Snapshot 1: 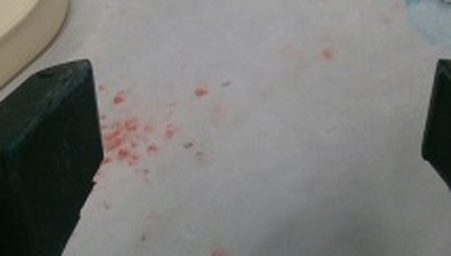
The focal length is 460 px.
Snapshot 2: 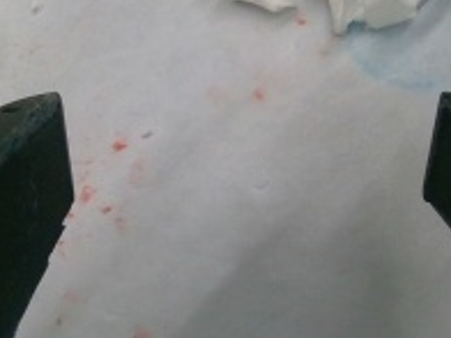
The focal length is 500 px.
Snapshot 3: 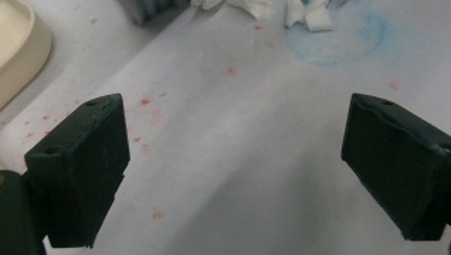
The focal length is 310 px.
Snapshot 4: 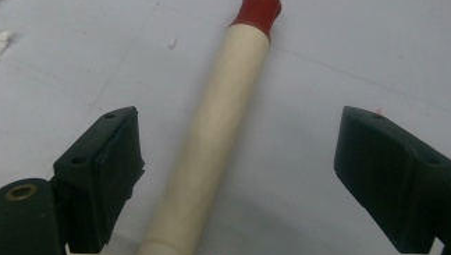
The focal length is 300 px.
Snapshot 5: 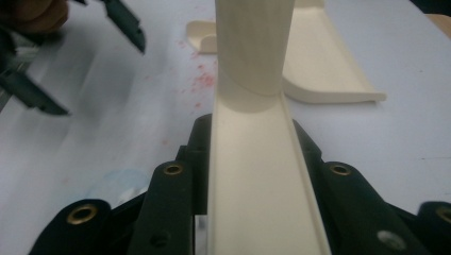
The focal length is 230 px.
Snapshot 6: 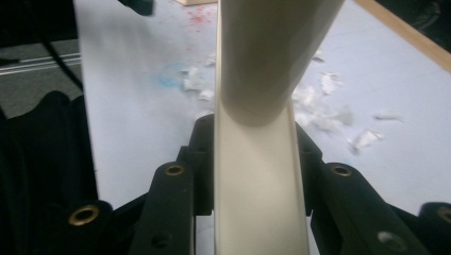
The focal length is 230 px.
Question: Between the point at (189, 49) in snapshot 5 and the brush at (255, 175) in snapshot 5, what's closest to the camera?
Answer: the brush at (255, 175) in snapshot 5

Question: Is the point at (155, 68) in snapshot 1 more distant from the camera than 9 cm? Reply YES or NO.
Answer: YES

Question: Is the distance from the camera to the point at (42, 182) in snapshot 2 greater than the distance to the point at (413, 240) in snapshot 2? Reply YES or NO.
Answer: NO

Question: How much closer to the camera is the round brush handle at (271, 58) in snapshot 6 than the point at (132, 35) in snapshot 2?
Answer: 10.6 cm

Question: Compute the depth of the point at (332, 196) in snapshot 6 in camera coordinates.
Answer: 6.4 cm

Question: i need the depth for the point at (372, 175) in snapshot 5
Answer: 17.7 cm

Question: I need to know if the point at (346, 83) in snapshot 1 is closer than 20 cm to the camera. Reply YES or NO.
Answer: YES

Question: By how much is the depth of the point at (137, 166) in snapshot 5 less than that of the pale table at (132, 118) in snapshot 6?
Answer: 7.3 cm

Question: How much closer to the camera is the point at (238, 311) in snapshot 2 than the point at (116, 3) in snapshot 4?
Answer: 4.8 cm

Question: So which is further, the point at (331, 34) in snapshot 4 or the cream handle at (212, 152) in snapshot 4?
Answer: the point at (331, 34) in snapshot 4

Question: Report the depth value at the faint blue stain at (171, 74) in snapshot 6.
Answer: 27.9 cm

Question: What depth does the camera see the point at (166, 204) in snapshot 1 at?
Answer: 14.1 cm

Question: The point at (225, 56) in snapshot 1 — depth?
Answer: 16.6 cm

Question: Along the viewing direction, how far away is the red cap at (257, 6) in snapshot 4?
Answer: 15.5 cm

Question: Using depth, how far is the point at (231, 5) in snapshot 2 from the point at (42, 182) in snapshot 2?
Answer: 10.1 cm

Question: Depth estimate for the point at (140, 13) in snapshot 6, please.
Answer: 20.9 cm

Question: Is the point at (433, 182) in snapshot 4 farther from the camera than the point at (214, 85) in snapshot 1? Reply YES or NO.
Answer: NO

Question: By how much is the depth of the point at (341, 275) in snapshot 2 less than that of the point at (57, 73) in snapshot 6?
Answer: 103.6 cm

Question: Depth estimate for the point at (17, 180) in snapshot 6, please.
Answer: 21.1 cm

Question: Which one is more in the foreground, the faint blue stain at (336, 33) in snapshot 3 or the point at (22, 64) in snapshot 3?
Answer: the faint blue stain at (336, 33) in snapshot 3

